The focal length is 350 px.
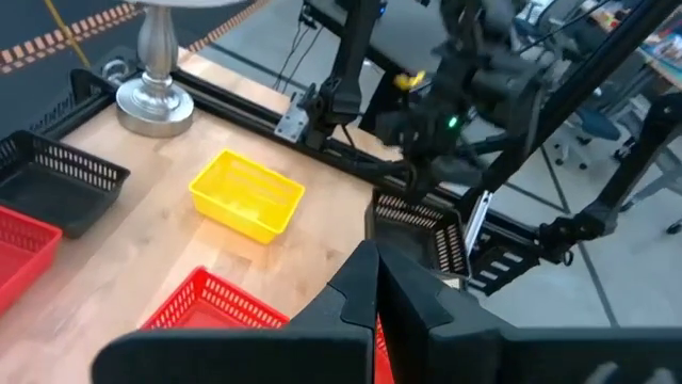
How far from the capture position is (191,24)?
7.834ft

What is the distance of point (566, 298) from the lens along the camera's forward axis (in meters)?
2.098

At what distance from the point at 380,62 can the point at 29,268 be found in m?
0.807

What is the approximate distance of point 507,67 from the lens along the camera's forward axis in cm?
35.1

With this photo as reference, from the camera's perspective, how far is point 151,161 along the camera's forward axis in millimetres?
569

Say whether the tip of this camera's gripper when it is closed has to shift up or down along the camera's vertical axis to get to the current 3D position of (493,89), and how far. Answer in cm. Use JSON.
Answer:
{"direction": "up", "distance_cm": 12.9}

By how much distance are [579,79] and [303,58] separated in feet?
8.095

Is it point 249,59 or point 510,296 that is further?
point 249,59

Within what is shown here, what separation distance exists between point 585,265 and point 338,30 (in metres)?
2.433

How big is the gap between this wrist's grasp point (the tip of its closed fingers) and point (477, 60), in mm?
341

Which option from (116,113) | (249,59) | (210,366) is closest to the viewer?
(210,366)

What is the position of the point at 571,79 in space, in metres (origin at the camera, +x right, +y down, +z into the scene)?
(0.364, -0.186, 0.547)

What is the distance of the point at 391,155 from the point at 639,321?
2.435 metres

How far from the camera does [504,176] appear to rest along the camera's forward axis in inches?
26.55

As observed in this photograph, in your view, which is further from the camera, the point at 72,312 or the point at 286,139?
the point at 286,139

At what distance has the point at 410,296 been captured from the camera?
0.069 metres

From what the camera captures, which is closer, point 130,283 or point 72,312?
point 72,312

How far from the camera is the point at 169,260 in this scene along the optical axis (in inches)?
18.71

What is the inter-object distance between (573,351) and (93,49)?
241.9 cm

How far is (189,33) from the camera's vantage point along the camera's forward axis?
7.577 ft

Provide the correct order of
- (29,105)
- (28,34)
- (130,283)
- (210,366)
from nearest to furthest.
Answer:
1. (210,366)
2. (130,283)
3. (29,105)
4. (28,34)

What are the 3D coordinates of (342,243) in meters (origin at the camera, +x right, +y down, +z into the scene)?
(-0.002, 0.085, 0.611)

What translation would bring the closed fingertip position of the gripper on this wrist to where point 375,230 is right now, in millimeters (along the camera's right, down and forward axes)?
(52, 50, 569)

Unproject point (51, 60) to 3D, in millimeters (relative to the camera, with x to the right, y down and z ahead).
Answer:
(-1453, -672, 1699)

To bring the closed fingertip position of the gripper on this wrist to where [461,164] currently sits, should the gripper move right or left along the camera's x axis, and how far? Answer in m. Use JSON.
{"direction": "right", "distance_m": 0.128}

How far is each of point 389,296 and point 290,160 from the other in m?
0.633

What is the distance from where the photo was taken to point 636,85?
3.368 metres
